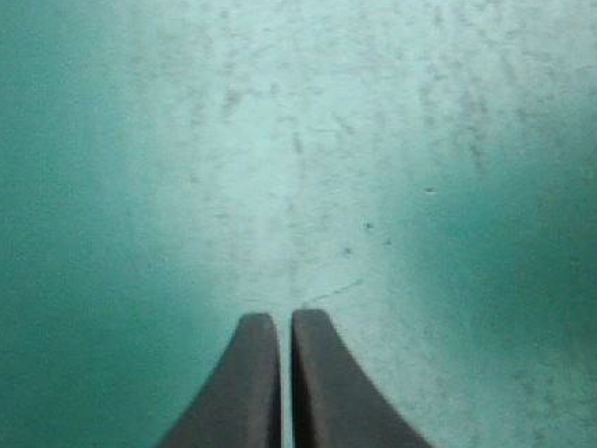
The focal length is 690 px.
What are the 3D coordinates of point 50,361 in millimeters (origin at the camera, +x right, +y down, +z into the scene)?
(-94, 52, 263)

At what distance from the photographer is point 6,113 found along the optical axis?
27.1 centimetres

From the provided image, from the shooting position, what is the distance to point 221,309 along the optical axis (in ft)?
0.905

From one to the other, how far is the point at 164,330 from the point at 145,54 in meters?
0.114

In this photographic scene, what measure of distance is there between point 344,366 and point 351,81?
8.41 inches

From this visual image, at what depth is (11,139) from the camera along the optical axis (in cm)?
27.1

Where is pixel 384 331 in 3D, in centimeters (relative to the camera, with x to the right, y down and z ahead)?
(3.5, 4.4, 28.5)

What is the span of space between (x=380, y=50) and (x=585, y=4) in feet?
0.319

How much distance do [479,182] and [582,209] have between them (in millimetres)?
47

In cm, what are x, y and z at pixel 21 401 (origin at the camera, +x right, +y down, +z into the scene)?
(-10.3, 6.6, 26.0)

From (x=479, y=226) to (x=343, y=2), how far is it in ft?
0.372

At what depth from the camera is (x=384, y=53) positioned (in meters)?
0.297

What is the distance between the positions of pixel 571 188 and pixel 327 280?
115 millimetres

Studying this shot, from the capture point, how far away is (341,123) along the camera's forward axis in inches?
11.47

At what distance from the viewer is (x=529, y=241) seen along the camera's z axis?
29.8 centimetres

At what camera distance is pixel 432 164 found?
0.295 metres

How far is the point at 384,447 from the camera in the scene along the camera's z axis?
7.8cm

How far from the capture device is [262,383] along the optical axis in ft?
0.305
